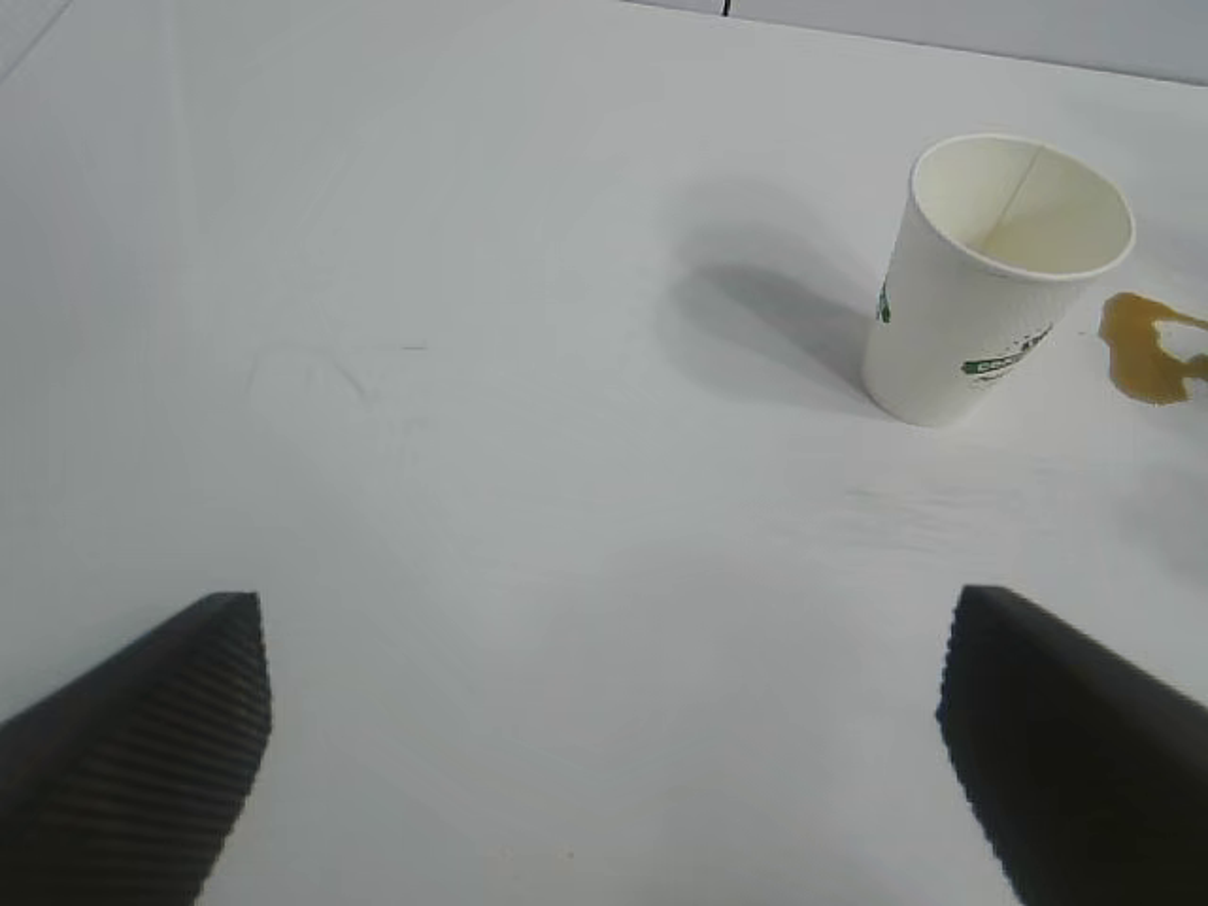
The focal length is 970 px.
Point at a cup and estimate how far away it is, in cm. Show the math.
Position in the image: (1008, 231)
Opposite edges: (863, 369), (1070, 157)
Size in the image = sqrt((1070 - 863)**2 + (369 - 157)**2) = 296 px
True size ~ 13.0 cm
Distance = focal length * true size / size in the image = 970 * 13.0 / 296 = 42.6 cm
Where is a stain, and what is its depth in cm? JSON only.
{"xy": [1152, 376], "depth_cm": 51.6}
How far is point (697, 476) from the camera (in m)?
0.45
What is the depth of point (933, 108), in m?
0.66
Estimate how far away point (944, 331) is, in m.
0.42
